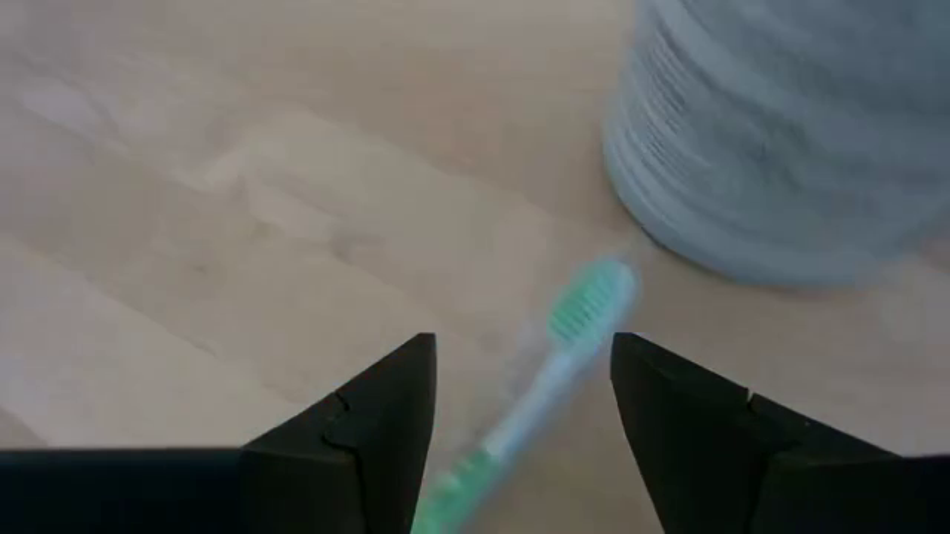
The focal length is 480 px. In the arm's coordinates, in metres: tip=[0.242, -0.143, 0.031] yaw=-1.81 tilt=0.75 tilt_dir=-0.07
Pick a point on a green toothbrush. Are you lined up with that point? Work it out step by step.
Green toothbrush: at (572, 334)
Going straight down, the gripper lands at: (532, 381)
Error right in the image ~ 0.013 m
Error up in the image ~ 0.014 m
Image right, in the arm's axes = (cos(yaw), sin(yaw)) = (cos(-1.81), sin(-1.81)) = (-0.237, -0.972)
Image up, in the arm's axes = (-sin(yaw), cos(yaw)) = (0.972, -0.237)
Move = error right * image right + error up * image up = 0.013 * (-0.237, -0.972) + 0.014 * (0.972, -0.237) = (0.011, -0.016) m
New position = tip + move = (0.242, -0.143) + (0.011, -0.016) = (0.253, -0.159) m
Distance to move = sqrt(0.011**2 + (-0.016)**2) = 0.019 m
Lined up (within 0.02 m)? 0.019 < 0.02, so yes
